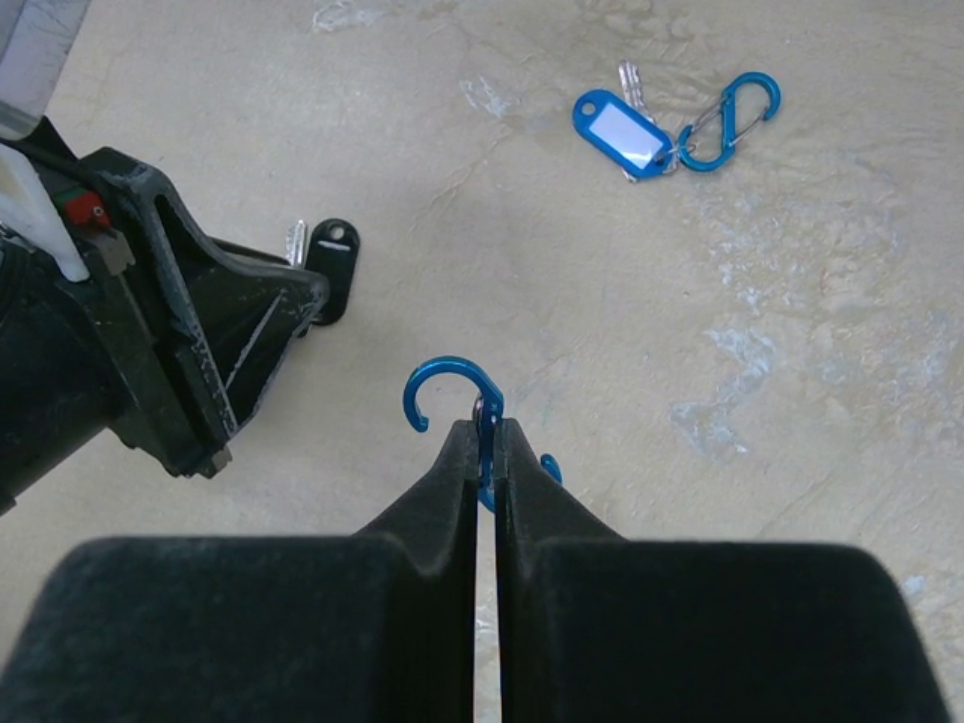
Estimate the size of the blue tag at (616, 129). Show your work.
Physical size ≈ 4.9 cm
Opposite edges: (578, 100), (666, 168)
Size in the image = sqrt((666 - 578)^2 + (168 - 100)^2) = 111 px
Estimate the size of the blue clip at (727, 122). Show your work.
Physical size ≈ 5.4 cm
Opposite edges: (685, 165), (772, 78)
Size in the image = sqrt((772 - 685)^2 + (165 - 78)^2) = 123 px
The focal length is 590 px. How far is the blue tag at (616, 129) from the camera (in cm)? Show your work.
Depth = focal length * physical size / size in the image = 590 * 4.9 / 111 = 26.0 cm
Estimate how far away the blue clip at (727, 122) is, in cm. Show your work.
Depth = focal length * physical size / size in the image = 590 * 5.4 / 123 = 25.9 cm
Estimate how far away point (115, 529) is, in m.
0.28
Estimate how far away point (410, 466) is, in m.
0.27
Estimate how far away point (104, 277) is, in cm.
13.6
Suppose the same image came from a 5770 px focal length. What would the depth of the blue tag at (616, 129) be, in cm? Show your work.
Depth = focal length * physical size / size in the image = 5770 * 4.9 / 111 = 254.7 cm
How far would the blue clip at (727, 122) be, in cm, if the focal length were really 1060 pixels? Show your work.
Depth = focal length * physical size / size in the image = 1060 * 5.4 / 123 = 46.5 cm
